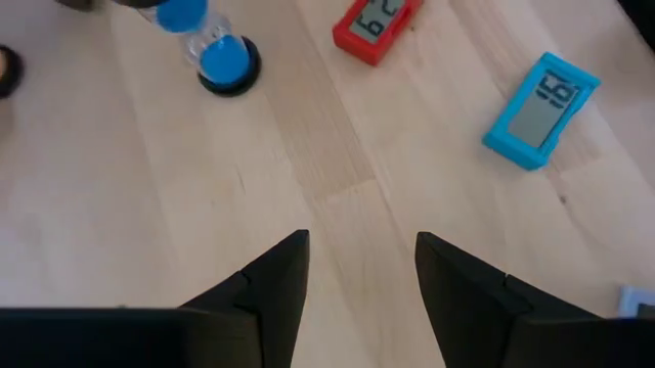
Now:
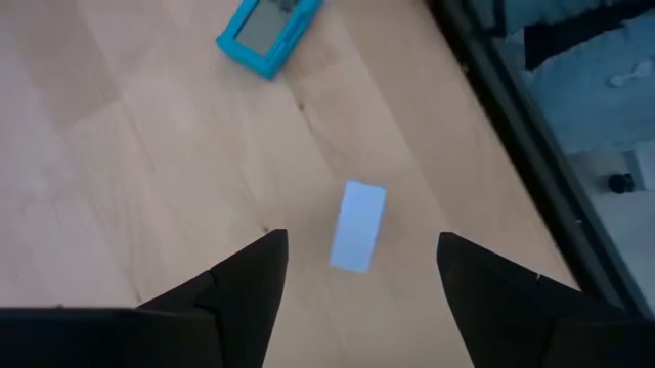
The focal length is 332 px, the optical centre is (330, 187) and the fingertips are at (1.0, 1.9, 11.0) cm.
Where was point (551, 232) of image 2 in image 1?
out of view
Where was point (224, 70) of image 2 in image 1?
[481, 157]
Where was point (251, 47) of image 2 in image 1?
[523, 140]
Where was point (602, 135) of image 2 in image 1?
out of view
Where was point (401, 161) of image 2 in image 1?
out of view
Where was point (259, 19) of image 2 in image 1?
[529, 114]
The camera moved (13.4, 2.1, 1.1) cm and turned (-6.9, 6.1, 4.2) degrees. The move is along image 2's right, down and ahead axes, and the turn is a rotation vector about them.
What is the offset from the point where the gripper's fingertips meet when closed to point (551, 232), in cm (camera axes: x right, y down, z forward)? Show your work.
Same point in image 1: out of view, so can't triangulate
Depth ~ 18.7 cm
Right of the camera ~ 12.6 cm
Down from the camera ~ 2.6 cm
From the fingertips = (right, down, depth) - fingertips = (12.6, 2.6, 18.7) - (1.0, 1.9, 11.0) = (11.6, 0.7, 7.7) cm
Between the fingers? no
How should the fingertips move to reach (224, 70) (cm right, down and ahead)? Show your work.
Same point in image 1: (481, 157)
Lens distortion: small
Corrected for the turn = (481, 157) rotated by (6.9, -6.1, -4.2) degrees = (439, 109)
Disparity in x = 439 - 224 = 215 px
Pixels from centre = 439 - 330 = 109 px
Depth = (focal length * move right - pixels from centre * move ahead) / disparity = (332 * 13.4 - 109 * 1.1) / 215 = (4448.8 - 119.9) / 215 = 4328.9 / 215 = 20.1 cm
Right of the camera = (x - centre x) * depth / focal length = (224 - 330) * 20.1 / 332 = -6.4 cm
Down from the camera = (y - centre y) * depth / focal length = (70 - 187) * 20.1 / 332 = -7.1 cm
From the fingertips = (right, down, depth) - fingertips = (-6.4, -7.1, 20.1) - (1.0, 1.9, 11.0) = (-7.4, -9.0, 9.1) cm
Between the fingers? no
